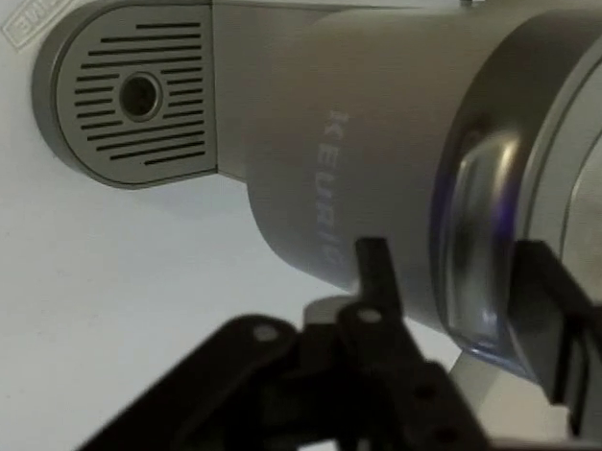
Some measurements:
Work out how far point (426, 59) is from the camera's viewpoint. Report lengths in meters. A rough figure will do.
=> 0.21 meters
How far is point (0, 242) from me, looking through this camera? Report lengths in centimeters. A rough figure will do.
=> 41 centimeters
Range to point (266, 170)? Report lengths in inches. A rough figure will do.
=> 10 inches
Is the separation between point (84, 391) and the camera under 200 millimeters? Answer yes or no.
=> No
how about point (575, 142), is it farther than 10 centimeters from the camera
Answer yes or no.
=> Yes
